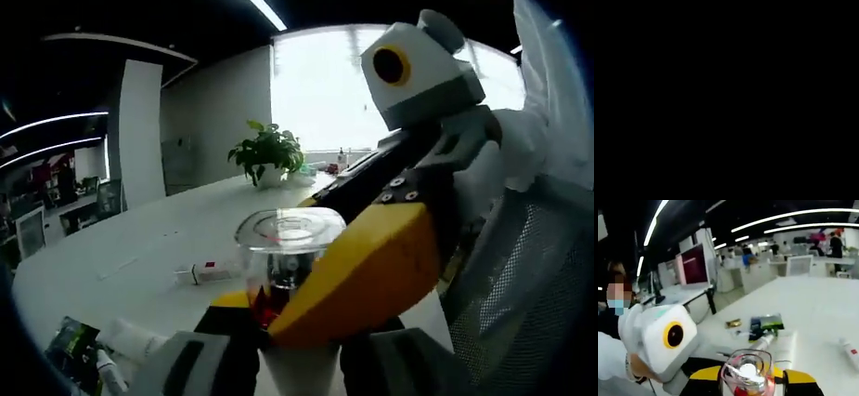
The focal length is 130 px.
Q: Can you tell how far point x=791, y=270 is from the camera?
A: ~64 in
Q: distance camera point x=786, y=225
A: ~154 in
Q: Report the depth value at the small red-and-white tube at x=852, y=354.
A: ~6 in
